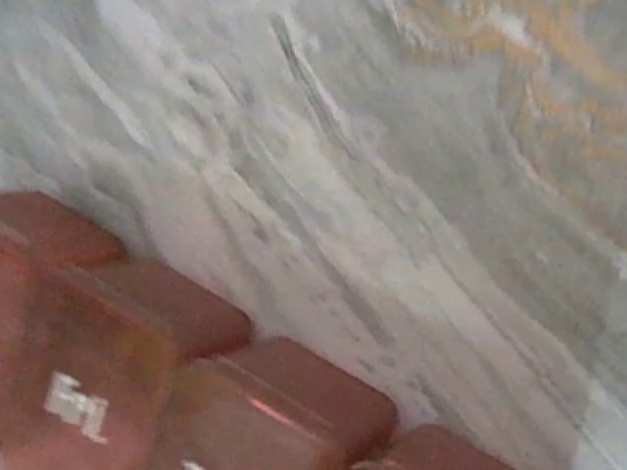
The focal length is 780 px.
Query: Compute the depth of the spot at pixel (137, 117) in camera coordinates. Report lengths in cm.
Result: Estimated at 14.4 cm.
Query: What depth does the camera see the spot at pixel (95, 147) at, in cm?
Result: It's roughly 15.0 cm from the lens.
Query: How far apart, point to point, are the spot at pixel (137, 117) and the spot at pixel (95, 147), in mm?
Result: Straight line: 11 mm.
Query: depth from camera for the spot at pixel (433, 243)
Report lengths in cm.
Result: About 11.9 cm.
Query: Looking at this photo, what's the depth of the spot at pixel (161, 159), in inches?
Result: I'd say 5.6 in.
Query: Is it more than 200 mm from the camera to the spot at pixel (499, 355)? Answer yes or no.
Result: No
